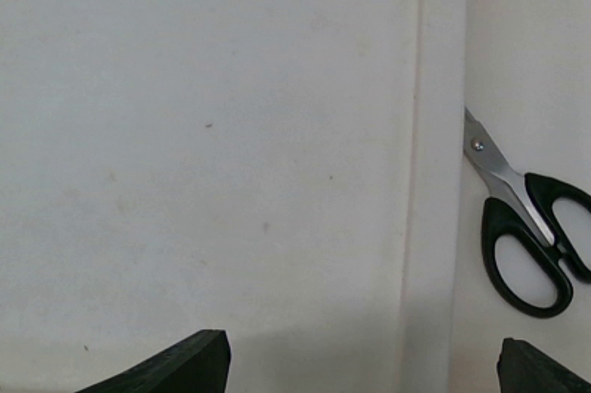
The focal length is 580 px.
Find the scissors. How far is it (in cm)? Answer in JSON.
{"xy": [519, 207], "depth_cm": 26.9}
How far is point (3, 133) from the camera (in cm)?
18.3
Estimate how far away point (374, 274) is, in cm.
18.7
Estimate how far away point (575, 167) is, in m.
0.28
